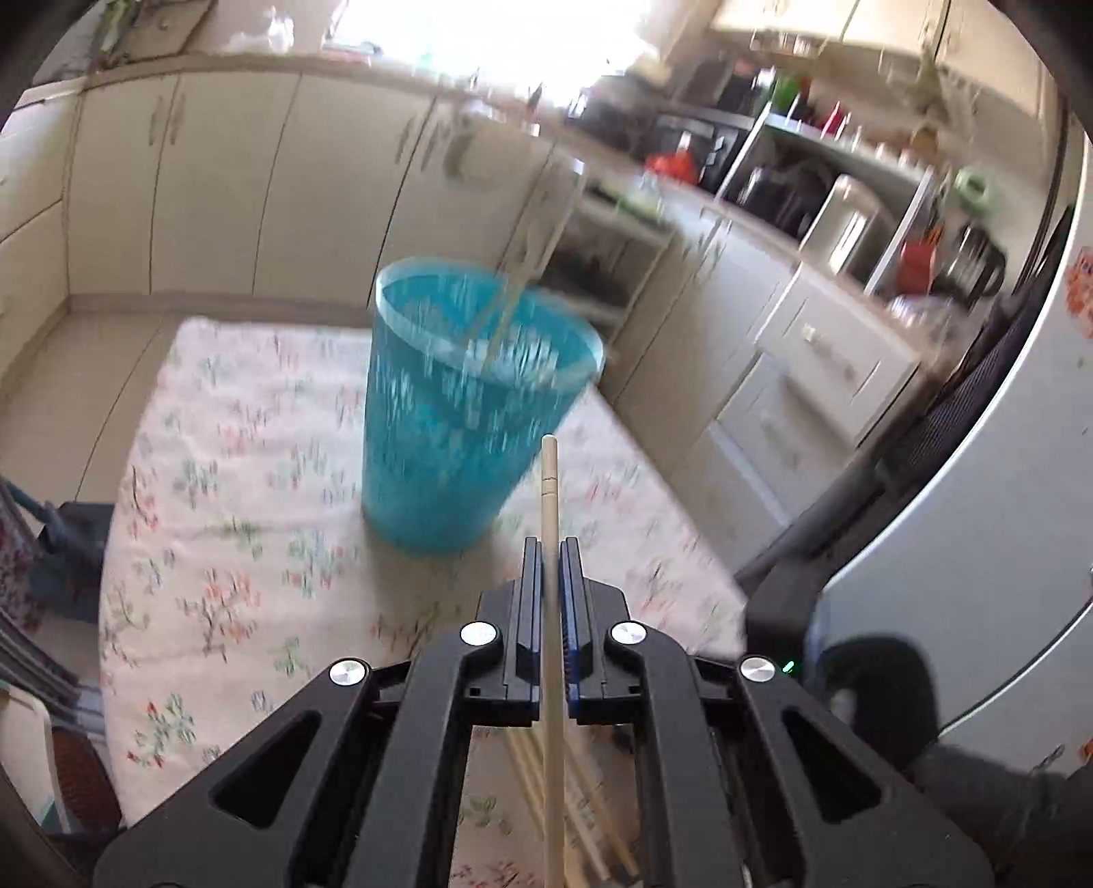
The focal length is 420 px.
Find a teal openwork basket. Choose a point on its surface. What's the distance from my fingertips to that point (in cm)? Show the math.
Where the fingertips would meet: pixel (543, 554), depth ≈ 13.1 cm
Teal openwork basket: pixel (472, 410), depth ≈ 19.1 cm
Ahead = object depth - fingertip depth = 19.1 - 13.1 = 6.0 cm
Right of the fingertips ≈ -3.3 cm
Down from the fingertips ≈ -5.0 cm
Distance = sqrt(ahead^2 + right^2 + down^2) = sqrt(6.0^2 + (-3.3)^2 + (-5.0)^2) = 8.5 cm
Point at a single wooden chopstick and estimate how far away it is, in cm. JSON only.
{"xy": [550, 492], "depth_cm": 14.3}
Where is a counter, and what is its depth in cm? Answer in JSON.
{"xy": [226, 479], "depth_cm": 23.2}
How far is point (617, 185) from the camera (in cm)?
99.5
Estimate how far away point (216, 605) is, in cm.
17.2
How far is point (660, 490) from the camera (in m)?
0.440
